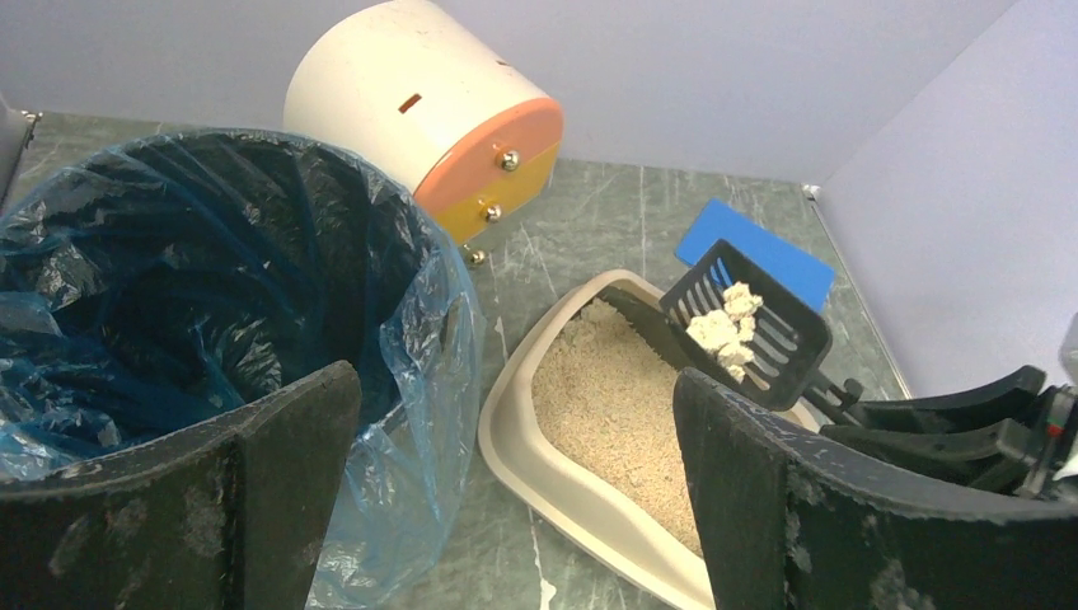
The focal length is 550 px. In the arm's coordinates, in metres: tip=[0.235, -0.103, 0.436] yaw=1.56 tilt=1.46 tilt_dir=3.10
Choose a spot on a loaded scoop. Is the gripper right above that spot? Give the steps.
Loaded scoop: at (763, 343)
Spot straight below the gripper: (426, 509)
Gap right in the image: about 0.236 m
Gap up in the image: about 0.138 m
Image right, in the arm's axes = (cos(yaw), sin(yaw)) = (cos(1.56), sin(1.56)) = (0.011, 1.000)
Image up, in the arm's axes = (-sin(yaw), cos(yaw)) = (-1.000, 0.011)
Move = gap right * image right + gap up * image up = 0.236 * (0.011, 1.000) + 0.138 * (-1.000, 0.011) = (-0.135, 0.238) m
Goal = tip + move = (0.235, -0.103) + (-0.135, 0.238) = (0.100, 0.135) m
Distance to move = sqrt((-0.135)^2 + 0.238^2) = 0.274 m
Lined up (within 0.02 m)? 0.274 >= 0.02, so no
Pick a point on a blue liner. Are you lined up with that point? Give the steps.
Blue liner: at (191, 292)
Spot straight below the gripper: (426, 509)
Gap right in the image: about -0.186 m
Gap up in the image: about 0.167 m
Image right, in the arm's axes = (cos(yaw), sin(yaw)) = (cos(1.56), sin(1.56)) = (0.011, 1.000)
Image up, in the arm's axes = (-sin(yaw), cos(yaw)) = (-1.000, 0.011)
Move = gap right * image right + gap up * image up = -0.186 * (0.011, 1.000) + 0.167 * (-1.000, 0.011) = (-0.169, -0.184) m
Goal = tip + move = (0.235, -0.103) + (-0.169, -0.184) = (0.066, -0.287) m
Distance to move = sqrt((-0.169)^2 + (-0.184)^2) = 0.250 m
Lined up (within 0.02 m)? 0.250 >= 0.02, so no
